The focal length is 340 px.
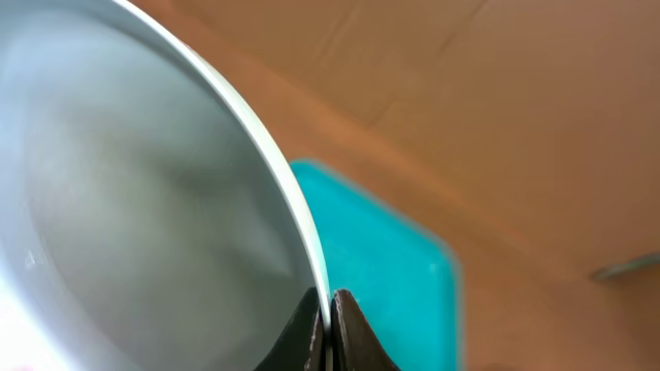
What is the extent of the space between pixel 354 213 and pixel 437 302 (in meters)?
0.163

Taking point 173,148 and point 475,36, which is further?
point 475,36

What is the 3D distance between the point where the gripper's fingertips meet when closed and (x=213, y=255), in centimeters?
4.5

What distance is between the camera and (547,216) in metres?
0.694

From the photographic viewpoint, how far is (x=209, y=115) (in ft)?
0.333

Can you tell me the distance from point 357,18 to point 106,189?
1.524 feet

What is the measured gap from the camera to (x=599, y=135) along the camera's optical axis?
21.63 inches

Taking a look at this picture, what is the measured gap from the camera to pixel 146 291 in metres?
0.126

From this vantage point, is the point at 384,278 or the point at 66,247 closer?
the point at 66,247

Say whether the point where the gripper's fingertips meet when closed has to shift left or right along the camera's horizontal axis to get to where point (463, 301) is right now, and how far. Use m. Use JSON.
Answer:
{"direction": "right", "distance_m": 0.196}

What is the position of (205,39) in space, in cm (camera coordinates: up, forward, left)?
(21.6, 49.6, 18.1)

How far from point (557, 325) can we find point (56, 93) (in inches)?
28.18

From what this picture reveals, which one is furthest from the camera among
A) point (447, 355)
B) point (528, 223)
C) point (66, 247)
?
point (528, 223)

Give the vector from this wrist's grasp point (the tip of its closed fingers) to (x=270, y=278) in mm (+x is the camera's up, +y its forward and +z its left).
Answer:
(4, 15, 18)

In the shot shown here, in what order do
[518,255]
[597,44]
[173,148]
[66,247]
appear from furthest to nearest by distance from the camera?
1. [518,255]
2. [597,44]
3. [66,247]
4. [173,148]

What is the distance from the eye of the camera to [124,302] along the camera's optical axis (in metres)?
0.130

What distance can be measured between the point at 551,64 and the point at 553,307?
0.415 meters

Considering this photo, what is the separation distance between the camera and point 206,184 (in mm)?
110

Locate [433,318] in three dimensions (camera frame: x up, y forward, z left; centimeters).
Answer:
(-17.3, 42.7, -13.7)

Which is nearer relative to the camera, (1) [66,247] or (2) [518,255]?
(1) [66,247]

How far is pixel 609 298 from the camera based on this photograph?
723 millimetres

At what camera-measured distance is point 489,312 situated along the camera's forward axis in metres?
0.491

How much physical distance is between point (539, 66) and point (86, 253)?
1.918ft

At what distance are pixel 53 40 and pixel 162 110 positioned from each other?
4.0 cm

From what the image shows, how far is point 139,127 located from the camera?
0.360 feet

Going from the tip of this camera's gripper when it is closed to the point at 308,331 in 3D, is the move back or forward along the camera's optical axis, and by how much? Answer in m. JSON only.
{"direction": "back", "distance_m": 0.028}

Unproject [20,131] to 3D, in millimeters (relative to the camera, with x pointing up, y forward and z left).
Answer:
(19, 120, 111)
